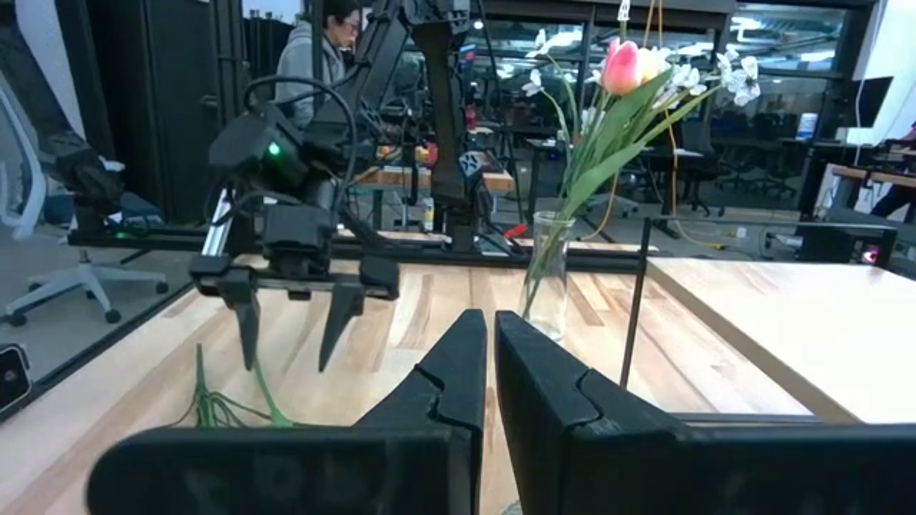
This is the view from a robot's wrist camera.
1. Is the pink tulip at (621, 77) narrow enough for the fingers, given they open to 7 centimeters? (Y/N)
Y
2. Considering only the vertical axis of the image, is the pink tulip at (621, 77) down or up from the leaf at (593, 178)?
up
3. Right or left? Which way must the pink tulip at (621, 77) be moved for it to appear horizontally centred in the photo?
left
